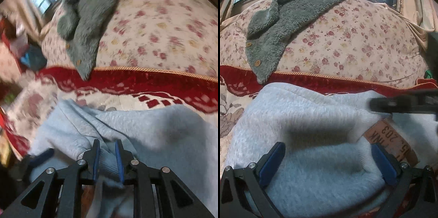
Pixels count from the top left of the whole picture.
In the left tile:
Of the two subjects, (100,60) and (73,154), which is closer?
(73,154)

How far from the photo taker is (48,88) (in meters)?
0.444

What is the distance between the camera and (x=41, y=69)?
83.1 centimetres

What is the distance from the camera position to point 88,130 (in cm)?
15.9

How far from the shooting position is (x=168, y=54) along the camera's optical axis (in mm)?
228

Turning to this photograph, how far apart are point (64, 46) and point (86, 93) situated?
33.1 centimetres

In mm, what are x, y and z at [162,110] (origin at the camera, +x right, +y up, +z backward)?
(77, -1, -136)

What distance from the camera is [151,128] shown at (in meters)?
0.132

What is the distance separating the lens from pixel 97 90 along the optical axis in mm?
372

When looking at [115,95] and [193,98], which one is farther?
[115,95]

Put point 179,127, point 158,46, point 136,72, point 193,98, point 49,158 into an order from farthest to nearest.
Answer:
point 136,72 → point 158,46 → point 193,98 → point 49,158 → point 179,127

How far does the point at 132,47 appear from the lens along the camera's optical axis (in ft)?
0.921

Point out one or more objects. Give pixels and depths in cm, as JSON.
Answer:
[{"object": "pants", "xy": [158, 134], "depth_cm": 12.6}]

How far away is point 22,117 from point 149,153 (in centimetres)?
52.3

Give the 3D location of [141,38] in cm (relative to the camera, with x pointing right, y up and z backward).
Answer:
(10.1, 21.9, -25.2)

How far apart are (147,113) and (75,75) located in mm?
406

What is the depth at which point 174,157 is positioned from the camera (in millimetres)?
105
